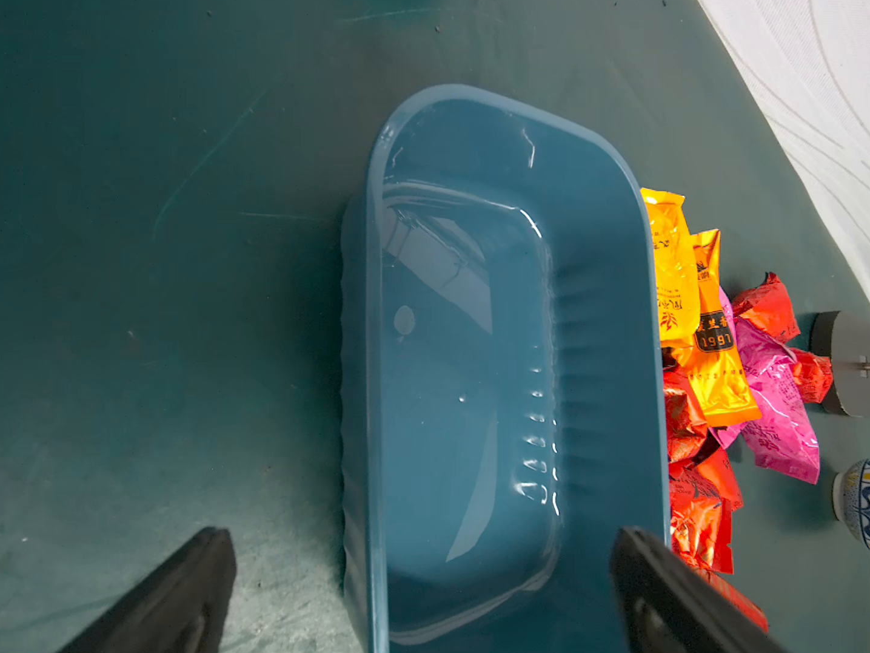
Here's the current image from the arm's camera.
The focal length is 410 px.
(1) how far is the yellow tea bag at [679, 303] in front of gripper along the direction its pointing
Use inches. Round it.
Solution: 7
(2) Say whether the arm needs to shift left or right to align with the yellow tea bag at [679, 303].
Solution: right
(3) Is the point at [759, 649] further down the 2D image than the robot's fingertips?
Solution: yes
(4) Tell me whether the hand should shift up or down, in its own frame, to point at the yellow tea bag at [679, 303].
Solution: down
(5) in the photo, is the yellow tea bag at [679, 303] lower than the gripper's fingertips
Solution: no
